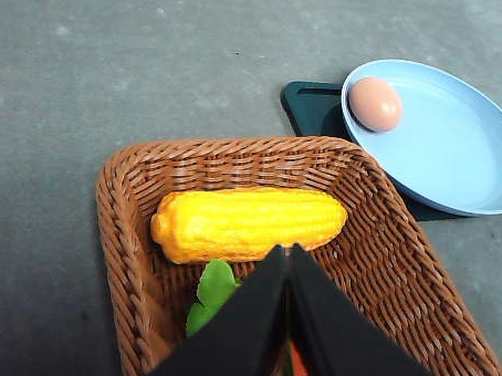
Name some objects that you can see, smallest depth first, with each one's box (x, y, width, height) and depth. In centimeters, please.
- yellow toy corn: [151, 187, 196, 76], 29.9 cm
- pink egg: [348, 77, 54, 55], 47.0 cm

